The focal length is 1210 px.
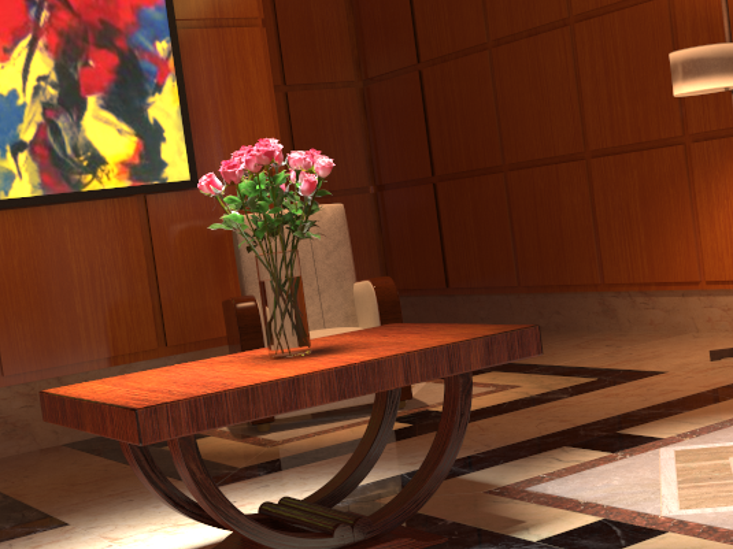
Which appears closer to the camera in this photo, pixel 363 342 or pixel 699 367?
pixel 363 342

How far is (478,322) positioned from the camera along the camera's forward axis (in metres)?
8.45

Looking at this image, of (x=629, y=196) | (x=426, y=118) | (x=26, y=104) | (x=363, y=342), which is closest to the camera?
(x=363, y=342)

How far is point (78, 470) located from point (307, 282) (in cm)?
139

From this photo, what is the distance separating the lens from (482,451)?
170 inches

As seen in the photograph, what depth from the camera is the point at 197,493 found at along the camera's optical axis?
2.93 metres

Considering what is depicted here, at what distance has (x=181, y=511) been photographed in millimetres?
3279

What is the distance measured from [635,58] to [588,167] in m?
0.76

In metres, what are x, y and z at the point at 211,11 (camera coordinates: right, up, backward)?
(-0.78, 1.33, -6.18)

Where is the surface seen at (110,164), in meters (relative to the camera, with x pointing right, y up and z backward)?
(-1.22, 0.52, -5.81)

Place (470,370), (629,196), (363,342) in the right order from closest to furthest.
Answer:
1. (470,370)
2. (363,342)
3. (629,196)

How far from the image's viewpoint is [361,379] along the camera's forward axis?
2.99 metres

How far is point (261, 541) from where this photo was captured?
9.84 ft

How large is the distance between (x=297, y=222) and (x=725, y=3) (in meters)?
3.09

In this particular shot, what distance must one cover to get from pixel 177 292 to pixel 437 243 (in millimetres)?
2995

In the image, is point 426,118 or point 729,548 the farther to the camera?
point 426,118

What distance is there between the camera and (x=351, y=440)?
4.88 m

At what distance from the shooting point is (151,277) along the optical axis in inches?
236

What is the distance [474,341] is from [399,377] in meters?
0.25

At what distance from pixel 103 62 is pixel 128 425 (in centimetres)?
343

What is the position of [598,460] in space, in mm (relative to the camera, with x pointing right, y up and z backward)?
(755, -608, -3929)

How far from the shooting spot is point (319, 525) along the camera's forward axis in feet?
10.4

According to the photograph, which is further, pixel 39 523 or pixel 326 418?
pixel 326 418
